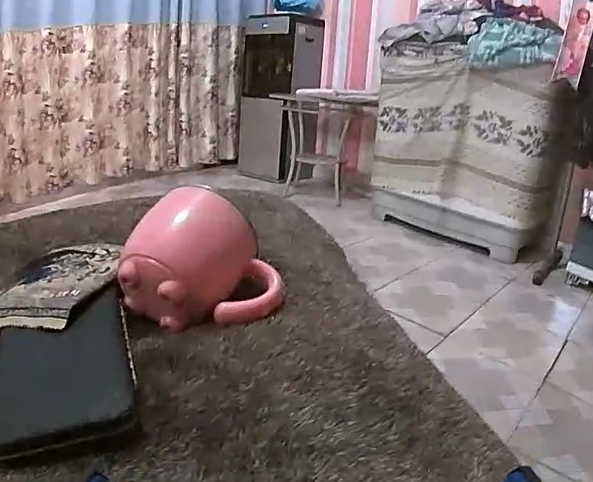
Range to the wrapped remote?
I can't spot any wrapped remote.
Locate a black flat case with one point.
<60, 382>
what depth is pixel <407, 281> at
1.58 m
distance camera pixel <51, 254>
0.33 m
